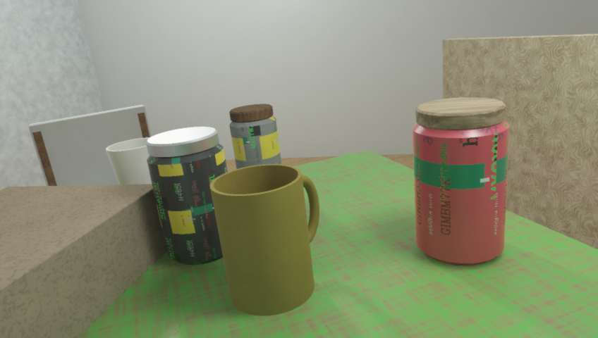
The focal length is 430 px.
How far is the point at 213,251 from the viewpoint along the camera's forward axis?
1.481 feet

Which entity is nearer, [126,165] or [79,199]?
[79,199]

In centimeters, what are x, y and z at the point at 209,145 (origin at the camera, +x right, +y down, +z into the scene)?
(-9.0, -2.4, 43.3)

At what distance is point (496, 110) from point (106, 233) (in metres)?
0.362

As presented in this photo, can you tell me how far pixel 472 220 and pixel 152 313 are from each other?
0.295 metres

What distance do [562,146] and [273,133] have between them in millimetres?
413

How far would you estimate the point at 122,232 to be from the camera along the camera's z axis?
420 millimetres

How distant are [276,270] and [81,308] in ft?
0.563

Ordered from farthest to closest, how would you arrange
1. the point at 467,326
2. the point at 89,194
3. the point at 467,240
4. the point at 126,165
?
the point at 126,165
the point at 89,194
the point at 467,240
the point at 467,326

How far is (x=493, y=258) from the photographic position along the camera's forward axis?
406mm

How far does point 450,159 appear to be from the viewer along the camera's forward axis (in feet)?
1.205

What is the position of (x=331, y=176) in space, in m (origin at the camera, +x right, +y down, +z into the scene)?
(0.051, 0.012, 0.681)

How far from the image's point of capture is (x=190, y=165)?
0.420 meters

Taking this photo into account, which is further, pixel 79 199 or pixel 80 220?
pixel 79 199

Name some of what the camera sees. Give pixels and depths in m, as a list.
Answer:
- jar (254, 136): 0.595 m
- mug (266, 236): 0.340 m

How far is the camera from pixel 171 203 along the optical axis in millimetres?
432

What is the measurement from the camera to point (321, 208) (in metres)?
0.563

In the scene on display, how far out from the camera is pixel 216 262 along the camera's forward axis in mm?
458
